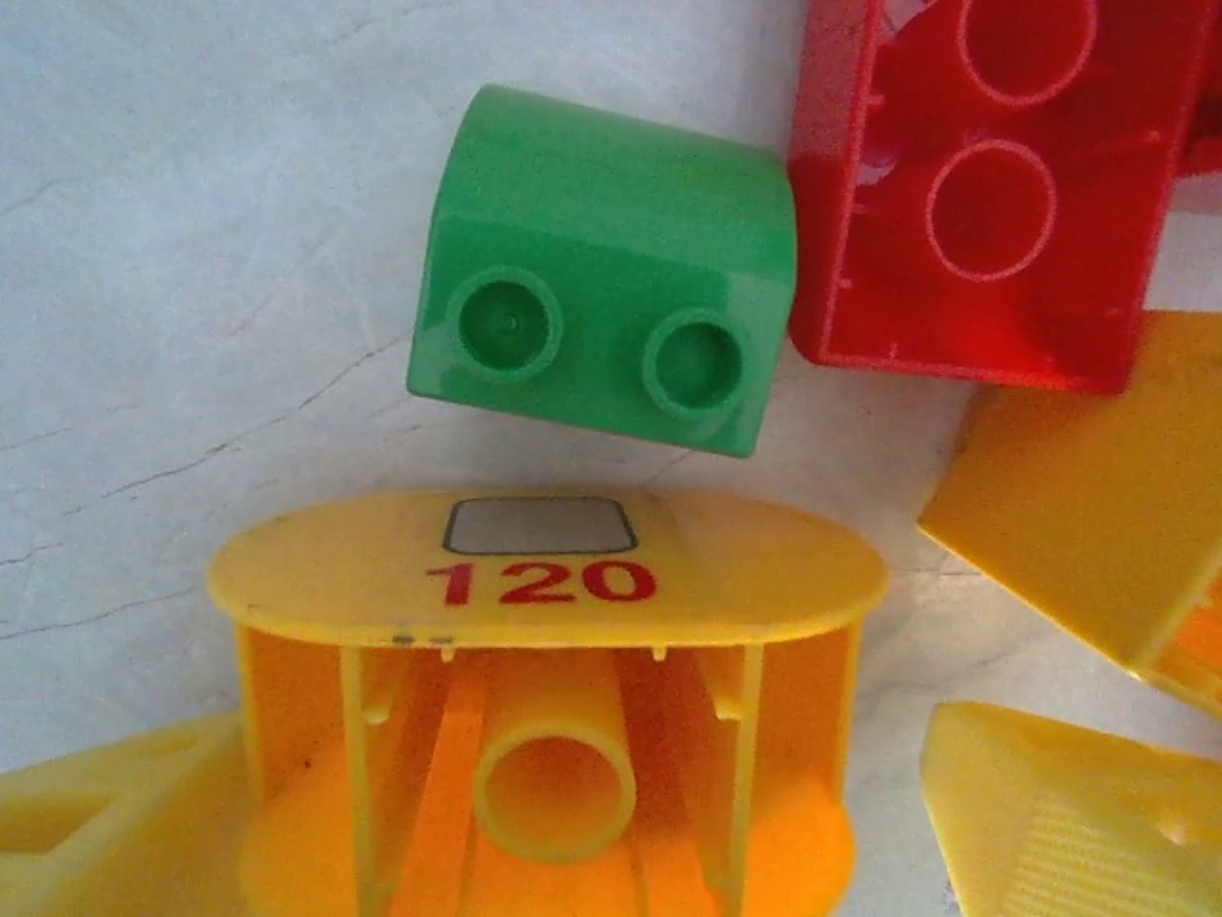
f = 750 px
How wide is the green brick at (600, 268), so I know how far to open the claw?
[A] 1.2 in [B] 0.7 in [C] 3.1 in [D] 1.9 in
A
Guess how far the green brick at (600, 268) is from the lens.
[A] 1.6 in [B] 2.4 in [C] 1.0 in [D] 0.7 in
B
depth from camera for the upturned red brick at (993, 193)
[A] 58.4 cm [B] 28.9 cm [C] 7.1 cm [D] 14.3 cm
C
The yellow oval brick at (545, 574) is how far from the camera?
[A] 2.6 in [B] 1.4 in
A
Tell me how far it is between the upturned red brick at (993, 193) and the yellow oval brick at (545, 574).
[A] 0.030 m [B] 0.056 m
B
